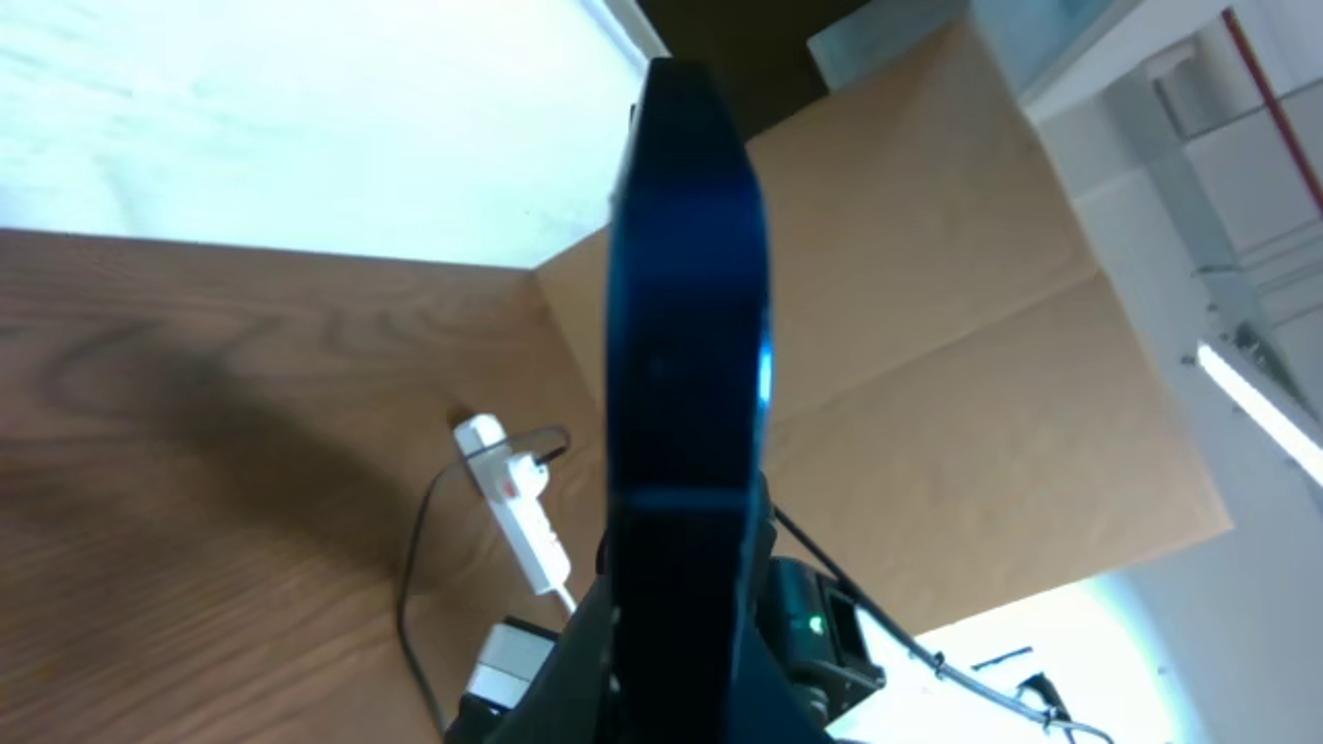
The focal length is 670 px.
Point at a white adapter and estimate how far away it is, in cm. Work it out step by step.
Position in the image: (511, 476)
Opposite edges: (480, 416), (565, 576)
Apparent size = √((565 − 480)² + (576 − 416)²) = 181 px
Physical size ≈ 20.5 cm
Depth = focal length × physical size / apparent size = 670 × 20.5 / 181 = 75.9 cm
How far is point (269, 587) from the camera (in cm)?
45.3
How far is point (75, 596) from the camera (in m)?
0.350
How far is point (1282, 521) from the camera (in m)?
3.148
